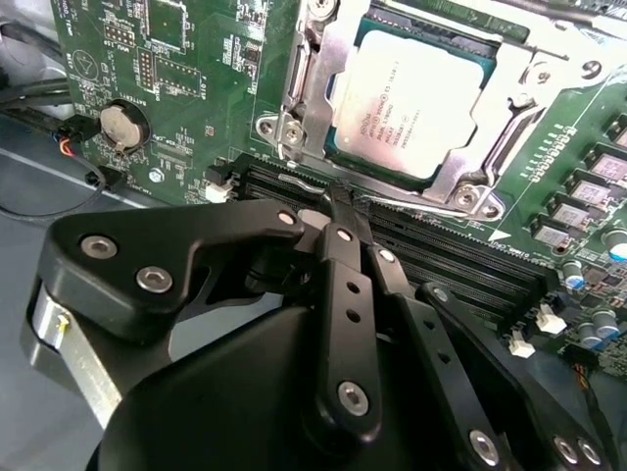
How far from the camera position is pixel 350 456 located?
0.061m

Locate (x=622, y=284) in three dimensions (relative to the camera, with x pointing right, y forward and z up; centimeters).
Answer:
(12.4, 15.3, -2.0)

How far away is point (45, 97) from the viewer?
0.193 metres

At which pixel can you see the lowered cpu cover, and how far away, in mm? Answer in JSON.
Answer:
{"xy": [312, 82], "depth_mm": 133}

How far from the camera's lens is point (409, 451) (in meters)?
0.067

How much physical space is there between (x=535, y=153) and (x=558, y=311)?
0.063 meters

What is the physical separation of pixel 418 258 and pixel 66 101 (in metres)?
0.188

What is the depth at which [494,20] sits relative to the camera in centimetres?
11.0

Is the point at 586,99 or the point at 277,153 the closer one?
the point at 586,99

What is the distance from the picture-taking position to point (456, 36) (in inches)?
4.45

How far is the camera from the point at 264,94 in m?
0.149

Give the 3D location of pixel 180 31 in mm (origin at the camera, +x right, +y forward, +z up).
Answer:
(-49, 143, 75)

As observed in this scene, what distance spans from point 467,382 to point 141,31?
16.1cm

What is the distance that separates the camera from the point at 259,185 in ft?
0.555

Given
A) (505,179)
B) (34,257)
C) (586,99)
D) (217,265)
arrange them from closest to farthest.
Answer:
(217,265), (586,99), (505,179), (34,257)

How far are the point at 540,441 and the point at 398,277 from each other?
2.14 inches

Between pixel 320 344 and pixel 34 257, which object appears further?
pixel 34 257

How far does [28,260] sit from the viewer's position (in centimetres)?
16.4
